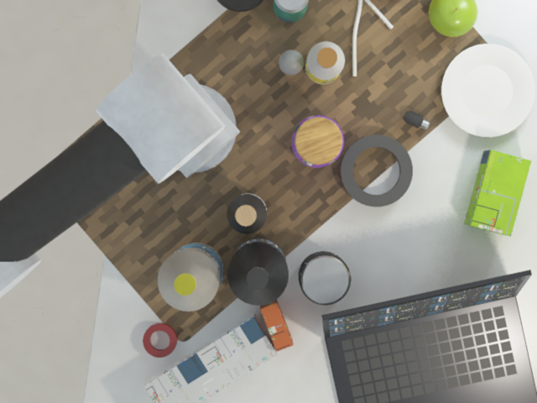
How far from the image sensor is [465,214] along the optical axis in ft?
7.21

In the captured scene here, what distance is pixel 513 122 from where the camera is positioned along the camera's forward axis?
2.18 meters

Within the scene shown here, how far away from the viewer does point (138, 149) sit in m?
1.63

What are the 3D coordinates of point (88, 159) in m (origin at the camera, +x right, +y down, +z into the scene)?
(-0.219, -0.052, 1.672)

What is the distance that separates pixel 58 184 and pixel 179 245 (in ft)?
1.70

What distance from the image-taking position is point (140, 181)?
2.20 meters

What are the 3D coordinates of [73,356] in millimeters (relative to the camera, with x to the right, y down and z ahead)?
(-425, 337, 2987)

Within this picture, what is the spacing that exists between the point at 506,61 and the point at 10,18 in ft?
4.08

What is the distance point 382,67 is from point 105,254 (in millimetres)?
534

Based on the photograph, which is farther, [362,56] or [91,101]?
[91,101]

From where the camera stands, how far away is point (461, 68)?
2.18 metres

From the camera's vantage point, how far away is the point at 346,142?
7.200ft

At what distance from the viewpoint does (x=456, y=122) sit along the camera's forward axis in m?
2.18

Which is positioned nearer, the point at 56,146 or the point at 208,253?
the point at 208,253

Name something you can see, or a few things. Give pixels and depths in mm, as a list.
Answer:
- plate (488, 90): 2189 mm
- bottle (258, 272): 1886 mm

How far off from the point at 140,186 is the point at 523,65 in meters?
0.64

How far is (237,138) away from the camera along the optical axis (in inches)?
86.40

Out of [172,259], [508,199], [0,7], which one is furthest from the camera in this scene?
[0,7]
